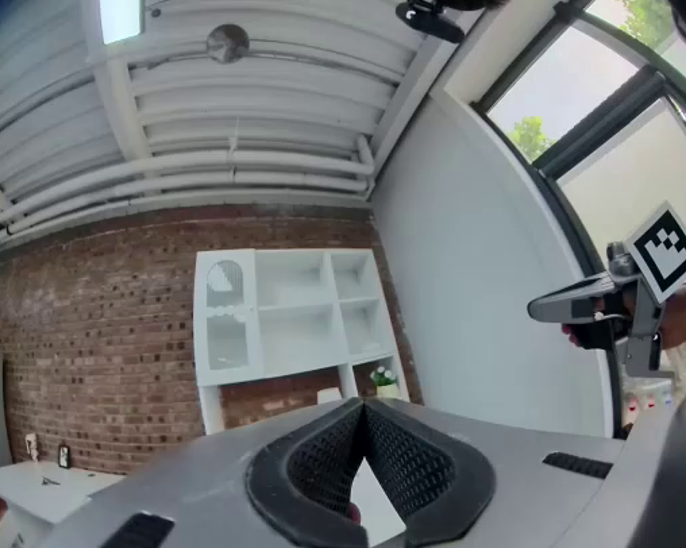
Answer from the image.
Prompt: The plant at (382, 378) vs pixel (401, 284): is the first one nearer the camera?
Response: yes

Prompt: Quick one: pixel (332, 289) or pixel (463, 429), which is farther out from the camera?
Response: pixel (332, 289)

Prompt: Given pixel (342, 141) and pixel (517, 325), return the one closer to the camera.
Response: pixel (517, 325)

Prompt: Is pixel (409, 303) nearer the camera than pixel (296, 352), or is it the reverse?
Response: pixel (296, 352)

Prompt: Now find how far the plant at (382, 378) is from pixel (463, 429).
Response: 105.8 centimeters

